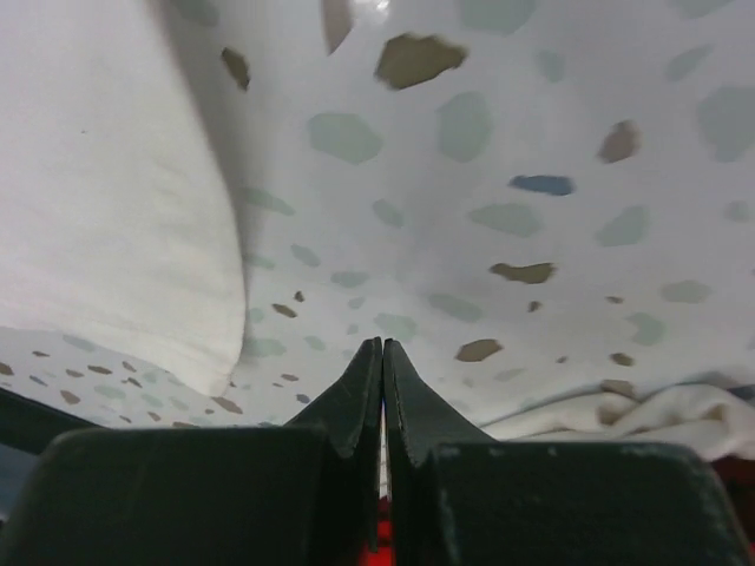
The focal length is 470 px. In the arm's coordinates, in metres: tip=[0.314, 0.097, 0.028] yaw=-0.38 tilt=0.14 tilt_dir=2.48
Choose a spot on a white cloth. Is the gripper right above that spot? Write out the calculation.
White cloth: pixel (122, 258)
Where the gripper would land: (392, 291)
Offset right in the image ≈ -0.103 m
Offset up in the image ≈ 0.003 m
Image right, in the arm's axes = (cos(yaw), sin(yaw)) = (cos(-0.38), sin(-0.38)) = (0.929, -0.371)
Image up, in the arm's axes = (-sin(yaw), cos(yaw)) = (0.371, 0.929)
Move = offset right · image right + offset up · image up = -0.103 · (0.929, -0.371) + 0.003 · (0.371, 0.929) = (-0.095, 0.041) m
Goal = tip + move = (0.314, 0.097) + (-0.095, 0.041) = (0.219, 0.138) m
Distance to move = √((-0.095)² + 0.041²) = 0.103 m
Lined up (within 0.02 m)? 0.103 ≥ 0.02, so no
